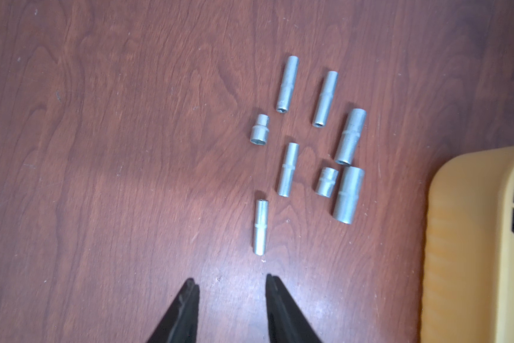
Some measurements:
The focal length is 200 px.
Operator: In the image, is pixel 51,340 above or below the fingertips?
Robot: In the image, pixel 51,340 is below the fingertips.
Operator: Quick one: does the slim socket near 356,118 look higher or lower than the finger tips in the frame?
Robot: In the frame, the slim socket near 356,118 appears higher than the finger tips.
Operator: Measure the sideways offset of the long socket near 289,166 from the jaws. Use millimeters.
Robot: Probably 49 millimeters right.
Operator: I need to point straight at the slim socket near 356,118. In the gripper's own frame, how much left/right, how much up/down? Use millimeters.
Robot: Move the gripper 111 millimeters right and 42 millimeters up.
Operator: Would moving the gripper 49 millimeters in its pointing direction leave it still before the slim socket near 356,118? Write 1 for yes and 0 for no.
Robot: 1
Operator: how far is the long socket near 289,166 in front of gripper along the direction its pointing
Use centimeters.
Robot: It's 10.1 centimeters.
